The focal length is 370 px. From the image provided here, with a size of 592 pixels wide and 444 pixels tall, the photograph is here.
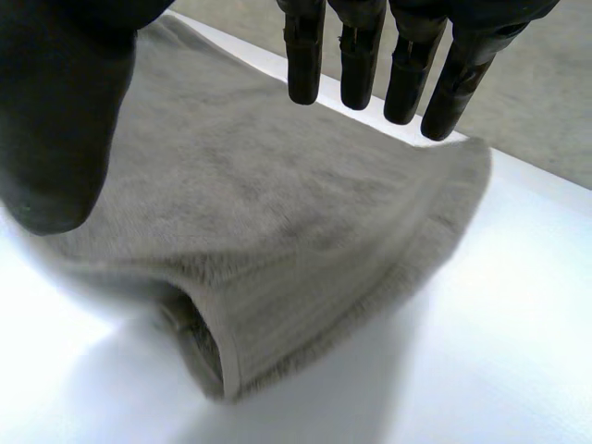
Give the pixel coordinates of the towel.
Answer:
(278, 213)

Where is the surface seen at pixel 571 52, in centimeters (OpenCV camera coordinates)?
(41.5, -24.9, 53.8)

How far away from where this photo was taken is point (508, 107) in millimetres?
604

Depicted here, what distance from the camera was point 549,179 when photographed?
57.5cm

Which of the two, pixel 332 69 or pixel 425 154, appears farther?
pixel 332 69

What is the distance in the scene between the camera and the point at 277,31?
2.558 feet

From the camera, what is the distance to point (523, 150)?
61.4cm

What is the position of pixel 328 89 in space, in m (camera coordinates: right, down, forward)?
(0.067, -0.242, 0.679)

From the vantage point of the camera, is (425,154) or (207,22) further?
(207,22)

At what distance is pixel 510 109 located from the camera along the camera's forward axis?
60.4 centimetres

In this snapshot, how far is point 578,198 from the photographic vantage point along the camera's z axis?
1.774 ft

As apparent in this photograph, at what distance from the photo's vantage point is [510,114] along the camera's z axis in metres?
0.606

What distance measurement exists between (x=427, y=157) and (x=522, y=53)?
0.246m

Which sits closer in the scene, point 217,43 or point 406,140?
point 406,140

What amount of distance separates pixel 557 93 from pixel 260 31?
582mm

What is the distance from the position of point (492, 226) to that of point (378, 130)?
0.221 meters

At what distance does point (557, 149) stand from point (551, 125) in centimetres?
4.1

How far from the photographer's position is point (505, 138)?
62.2 cm

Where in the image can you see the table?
(499, 323)
